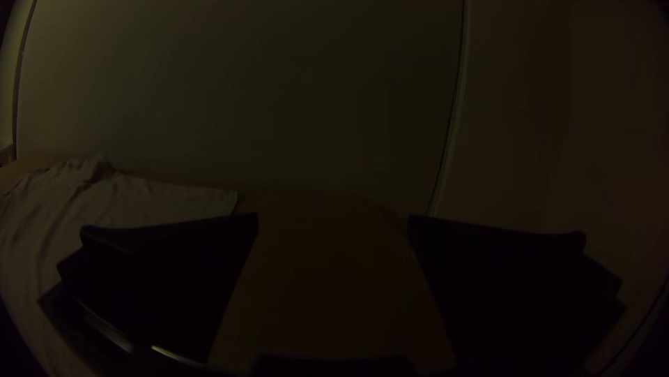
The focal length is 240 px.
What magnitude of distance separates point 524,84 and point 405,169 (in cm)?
47.8

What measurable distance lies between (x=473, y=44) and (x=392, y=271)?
0.70m

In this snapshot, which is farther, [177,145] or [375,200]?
[375,200]

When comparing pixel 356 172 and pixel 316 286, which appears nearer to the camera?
pixel 316 286

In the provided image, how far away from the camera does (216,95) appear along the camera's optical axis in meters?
0.50

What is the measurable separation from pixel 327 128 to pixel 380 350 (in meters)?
0.49

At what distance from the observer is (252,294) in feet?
0.74

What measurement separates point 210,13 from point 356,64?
39.5cm

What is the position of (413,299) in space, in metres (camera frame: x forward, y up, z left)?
(0.255, -0.179, -0.102)

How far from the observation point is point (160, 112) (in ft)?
1.56

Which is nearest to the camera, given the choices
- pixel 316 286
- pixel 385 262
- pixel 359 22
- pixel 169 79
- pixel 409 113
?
pixel 316 286

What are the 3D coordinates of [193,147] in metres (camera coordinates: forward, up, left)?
(0.518, 0.029, 0.344)

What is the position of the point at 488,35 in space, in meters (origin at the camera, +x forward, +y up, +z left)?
(0.582, 0.401, -0.503)

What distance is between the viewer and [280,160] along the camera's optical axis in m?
0.58

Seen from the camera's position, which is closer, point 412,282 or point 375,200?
point 412,282

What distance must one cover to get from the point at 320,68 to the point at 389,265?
0.45 meters

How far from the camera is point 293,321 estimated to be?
0.661ft

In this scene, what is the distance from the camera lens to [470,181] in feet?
2.20

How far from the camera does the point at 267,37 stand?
500 mm

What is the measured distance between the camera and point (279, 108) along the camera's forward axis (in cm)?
54.9

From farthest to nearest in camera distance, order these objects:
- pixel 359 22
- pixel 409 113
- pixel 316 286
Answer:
pixel 409 113 > pixel 359 22 > pixel 316 286

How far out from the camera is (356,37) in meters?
0.55

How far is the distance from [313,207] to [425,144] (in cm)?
38.8
